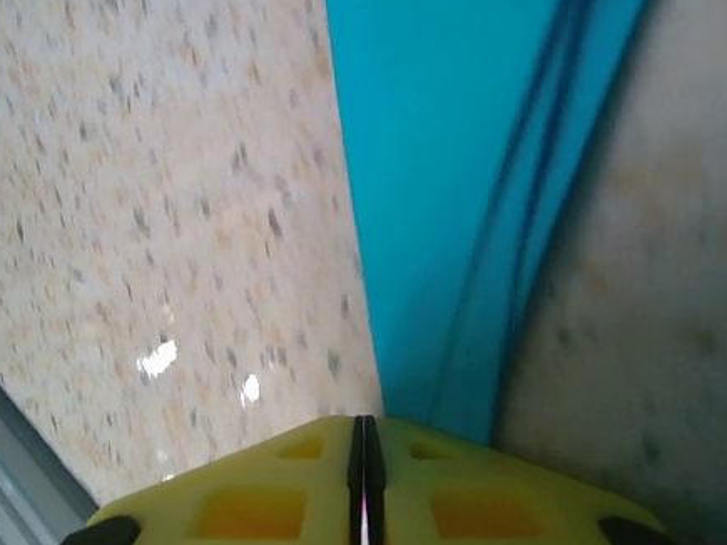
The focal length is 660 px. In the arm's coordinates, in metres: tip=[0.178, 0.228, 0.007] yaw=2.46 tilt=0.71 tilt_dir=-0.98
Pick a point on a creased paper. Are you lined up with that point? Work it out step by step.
Creased paper: pixel (472, 47)
Going straight down, the gripper lands at: (378, 439)
Gap right in the picture ≈ 0.014 m
Gap up in the picture ≈ 0.055 m
Picture right, in the arm's axes = (cos(yaw), sin(yaw)) = (cos(2.46), sin(2.46)) = (-0.777, 0.630)
Picture up, in the arm's axes = (-sin(yaw), cos(yaw)) = (-0.630, -0.777)
Move = gap right × picture right + gap up × picture up = 0.014 × (-0.777, 0.630) + 0.055 × (-0.630, -0.777) = (-0.046, -0.034) m
Goal = tip + move = (0.178, 0.228) + (-0.046, -0.034) = (0.132, 0.194) m
Length of the move = √((-0.046)² + (-0.034)²) = 0.057 m
Lined up (within 0.02 m)? 0.057 ≥ 0.02, so no
